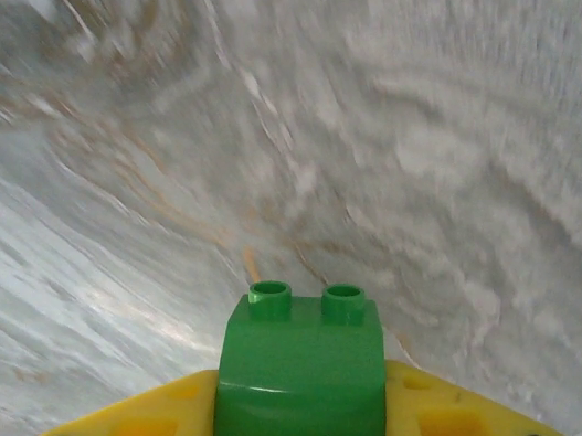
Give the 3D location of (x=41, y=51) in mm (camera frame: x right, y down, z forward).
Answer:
(-77, -51, 132)

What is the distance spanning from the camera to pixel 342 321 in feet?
0.300

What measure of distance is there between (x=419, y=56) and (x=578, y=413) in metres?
0.111

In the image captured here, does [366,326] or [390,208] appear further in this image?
[390,208]

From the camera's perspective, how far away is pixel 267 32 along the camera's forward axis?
0.400ft

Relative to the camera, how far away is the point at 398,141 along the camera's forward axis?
12.0cm

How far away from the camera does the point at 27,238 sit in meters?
0.140

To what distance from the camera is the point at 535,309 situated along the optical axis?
12.0cm

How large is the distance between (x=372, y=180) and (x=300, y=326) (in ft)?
0.167

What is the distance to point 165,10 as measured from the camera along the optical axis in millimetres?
125

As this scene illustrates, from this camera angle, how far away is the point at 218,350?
5.31 inches

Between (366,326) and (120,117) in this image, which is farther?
(120,117)

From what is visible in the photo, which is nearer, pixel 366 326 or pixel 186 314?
pixel 366 326

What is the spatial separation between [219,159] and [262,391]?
7.1 cm

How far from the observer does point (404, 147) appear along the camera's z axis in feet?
0.394

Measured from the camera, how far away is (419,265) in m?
0.123

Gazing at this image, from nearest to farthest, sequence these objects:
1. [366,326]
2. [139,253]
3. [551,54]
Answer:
[366,326], [551,54], [139,253]

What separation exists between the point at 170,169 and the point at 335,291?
0.064m

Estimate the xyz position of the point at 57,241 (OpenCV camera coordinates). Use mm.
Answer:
(-75, 8, 139)

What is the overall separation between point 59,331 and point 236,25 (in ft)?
0.371

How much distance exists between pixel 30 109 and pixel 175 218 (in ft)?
0.189

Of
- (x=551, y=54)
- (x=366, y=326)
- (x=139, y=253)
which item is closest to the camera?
(x=366, y=326)

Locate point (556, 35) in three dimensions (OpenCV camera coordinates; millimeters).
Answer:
(69, -47, 112)
